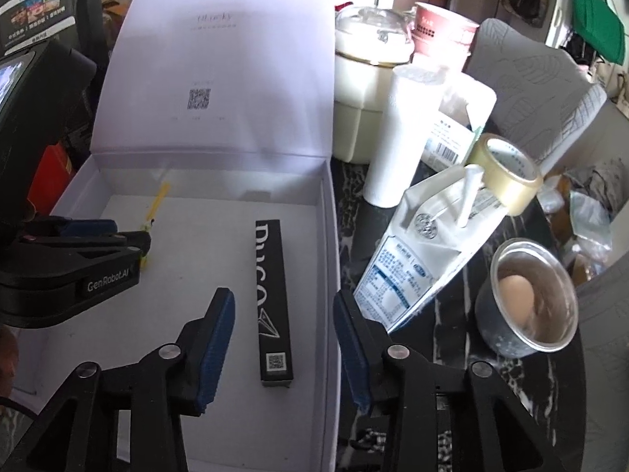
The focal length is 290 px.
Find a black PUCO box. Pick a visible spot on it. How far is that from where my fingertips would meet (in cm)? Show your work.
Where the fingertips would meet: at (286, 299), depth ≈ 12.9 cm
Black PUCO box: at (275, 355), depth ≈ 15.4 cm
Ahead = object depth − fingertip depth = 15.4 − 12.9 = 2.5 cm
Right of the fingertips ≈ -0.6 cm
Down from the fingertips ≈ 4.2 cm
Straight-line distance = √(ahead² + right² + down²) = √(2.5² + (-0.6)² + 4.2²) = 4.9 cm
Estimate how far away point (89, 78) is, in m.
0.084
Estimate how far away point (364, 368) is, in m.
0.073
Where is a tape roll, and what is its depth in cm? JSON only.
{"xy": [506, 157], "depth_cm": 29.2}
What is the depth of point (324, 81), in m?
0.220
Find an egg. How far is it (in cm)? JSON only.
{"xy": [516, 292], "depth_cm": 17.0}
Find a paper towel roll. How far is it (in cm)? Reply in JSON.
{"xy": [417, 89], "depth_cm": 18.0}
